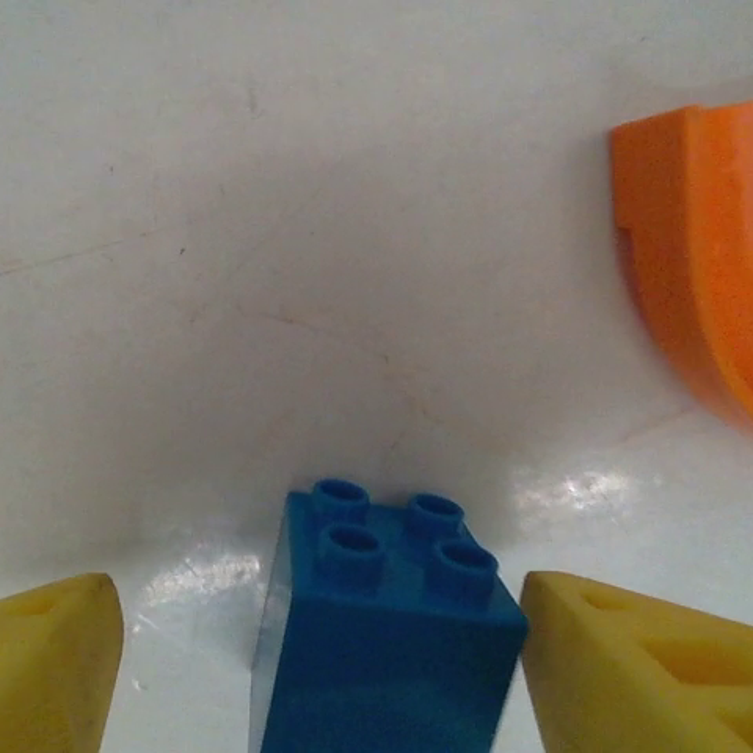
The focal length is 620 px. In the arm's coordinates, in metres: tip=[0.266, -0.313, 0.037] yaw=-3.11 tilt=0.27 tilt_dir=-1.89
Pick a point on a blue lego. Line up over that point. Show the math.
Blue lego: pixel (392, 634)
Where the gripper would land: (318, 605)
Error right in the image ≈ 0.008 m
Error up in the image ≈ 0.005 m, ignoring height (the point only appears below the landing spot because of the viewpoint)
Image right, in the arm's axes = (cos(yaw), sin(yaw)) = (cos(-3.11), sin(-3.11)) = (-1.000, -0.032)
Image up, in the arm's axes = (-sin(yaw), cos(yaw)) = (0.032, -1.000)
Move = error right × image right + error up × image up = 0.008 × (-1.000, -0.032) + 0.005 × (0.032, -1.000) = (-0.008, -0.005) m
Goal = tip + move = (0.266, -0.313) + (-0.008, -0.005) = (0.258, -0.318) m
Distance to move = √((-0.008)² + (-0.005)²) = 0.009 m
Lined up before moving (within 0.02 m)? 0.009 < 0.02, so yes
